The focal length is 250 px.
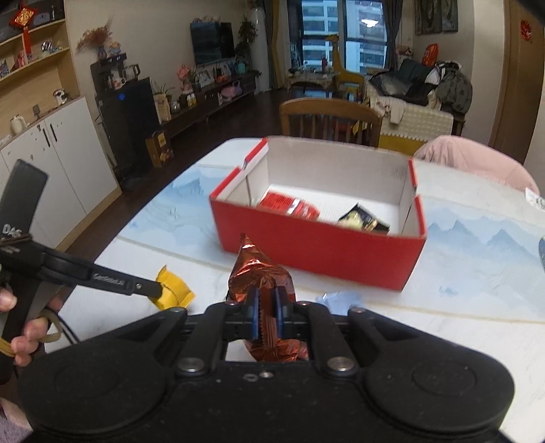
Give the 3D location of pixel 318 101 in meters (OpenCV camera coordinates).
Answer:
(0.221, -0.561, 0.976)

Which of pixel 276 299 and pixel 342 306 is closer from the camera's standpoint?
pixel 276 299

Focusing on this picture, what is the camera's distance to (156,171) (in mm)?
2286

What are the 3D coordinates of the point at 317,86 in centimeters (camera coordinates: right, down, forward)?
(71.1, -206.2, 311.4)

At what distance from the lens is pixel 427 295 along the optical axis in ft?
1.013

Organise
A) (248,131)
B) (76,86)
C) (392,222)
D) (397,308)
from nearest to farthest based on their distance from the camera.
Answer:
(397,308) → (392,222) → (76,86) → (248,131)

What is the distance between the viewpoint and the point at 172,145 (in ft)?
8.902

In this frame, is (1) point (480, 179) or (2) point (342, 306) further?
(1) point (480, 179)

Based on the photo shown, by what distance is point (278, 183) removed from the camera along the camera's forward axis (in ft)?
1.744

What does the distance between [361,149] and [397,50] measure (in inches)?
186.17

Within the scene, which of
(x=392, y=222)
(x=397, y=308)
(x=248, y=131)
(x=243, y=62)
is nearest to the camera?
(x=397, y=308)

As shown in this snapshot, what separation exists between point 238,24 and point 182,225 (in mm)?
4792

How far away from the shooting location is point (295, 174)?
502 millimetres

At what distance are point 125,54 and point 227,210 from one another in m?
2.649

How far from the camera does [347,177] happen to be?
1.515ft

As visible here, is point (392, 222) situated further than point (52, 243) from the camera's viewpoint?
No

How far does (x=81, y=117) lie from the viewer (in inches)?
56.77

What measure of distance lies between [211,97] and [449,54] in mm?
3022

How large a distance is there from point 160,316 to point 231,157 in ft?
2.056

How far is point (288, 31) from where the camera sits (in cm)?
372.6

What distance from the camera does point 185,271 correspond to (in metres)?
0.385

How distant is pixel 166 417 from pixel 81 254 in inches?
79.77

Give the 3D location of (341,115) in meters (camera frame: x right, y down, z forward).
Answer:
(0.317, -0.503, 0.981)
